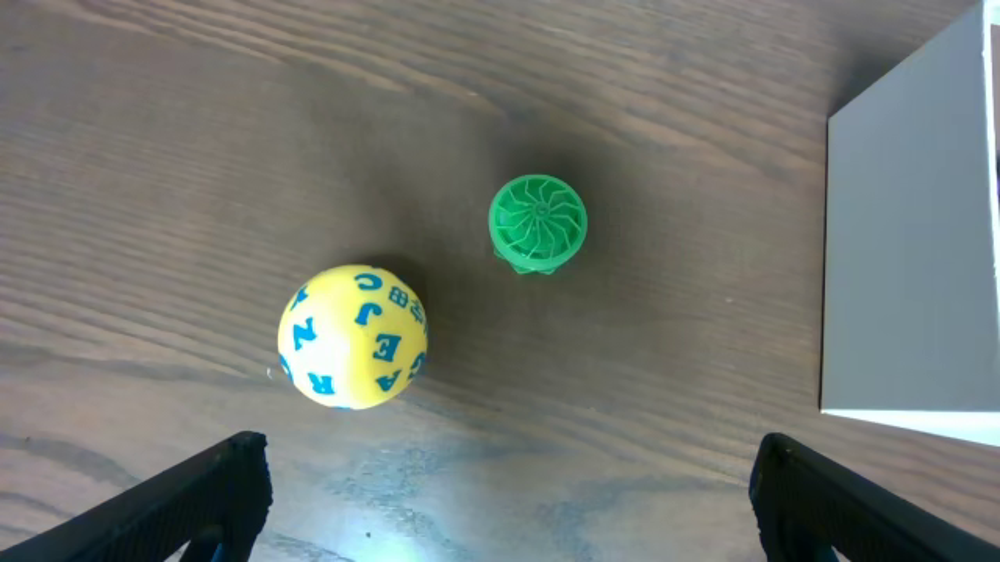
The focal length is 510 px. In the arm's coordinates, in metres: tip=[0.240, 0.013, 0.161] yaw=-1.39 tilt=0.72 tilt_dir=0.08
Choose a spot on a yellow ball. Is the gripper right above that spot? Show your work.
Yellow ball: pixel (352, 330)
Spot straight below the gripper: (471, 434)
Offset right in the picture ≈ -0.051 m
Offset up in the picture ≈ 0.043 m
Picture right, in the arm's axes = (cos(yaw), sin(yaw)) = (cos(-1.39), sin(-1.39)) = (0.180, -0.984)
Picture up, in the arm's axes = (-sin(yaw), cos(yaw)) = (0.984, 0.180)
Move = offset right · picture right + offset up · picture up = -0.051 · (0.180, -0.984) + 0.043 · (0.984, 0.180) = (0.033, 0.058) m
Target = tip + move = (0.240, 0.013) + (0.033, 0.058) = (0.273, 0.071) m
Distance to move = √(0.033² + 0.058²) = 0.067 m
Lined up (within 0.02 m)? 0.067 ≥ 0.02, so no
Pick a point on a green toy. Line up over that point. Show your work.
Green toy: pixel (536, 209)
Spot straight below the gripper: (471, 434)
Offset right in the picture ≈ 0.030 m
Offset up in the picture ≈ 0.112 m
Picture right, in the arm's axes = (cos(yaw), sin(yaw)) = (cos(-1.39), sin(-1.39)) = (0.180, -0.984)
Picture up, in the arm's axes = (-sin(yaw), cos(yaw)) = (0.984, 0.180)
Move = offset right · picture right + offset up · picture up = 0.030 · (0.180, -0.984) + 0.112 · (0.984, 0.180) = (0.116, -0.009) m
Target = tip + move = (0.240, 0.013) + (0.116, -0.009) = (0.356, 0.004) m
Distance to move = √(0.116² + (-0.009)²) = 0.116 m
Already lined up (within 0.02 m)? 0.116 ≥ 0.02, so no
